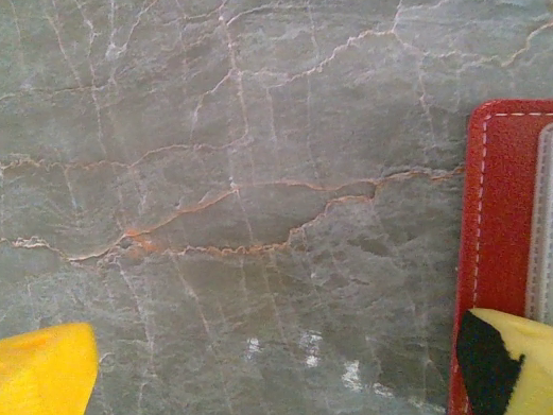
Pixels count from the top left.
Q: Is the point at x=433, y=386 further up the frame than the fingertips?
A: No.
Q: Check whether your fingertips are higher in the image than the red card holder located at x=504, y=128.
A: No.
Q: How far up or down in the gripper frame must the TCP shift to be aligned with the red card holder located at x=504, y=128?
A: In the end effector frame, the vertical misalignment between the approach axis and the red card holder located at x=504, y=128 is 1.7 inches up.
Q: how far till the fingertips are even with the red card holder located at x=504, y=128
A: In the pointing direction, the distance still to close between the jaws and the red card holder located at x=504, y=128 is 0.6 inches.
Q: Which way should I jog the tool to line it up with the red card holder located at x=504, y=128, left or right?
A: Relative to my fingers, the red card holder located at x=504, y=128 is on my right.
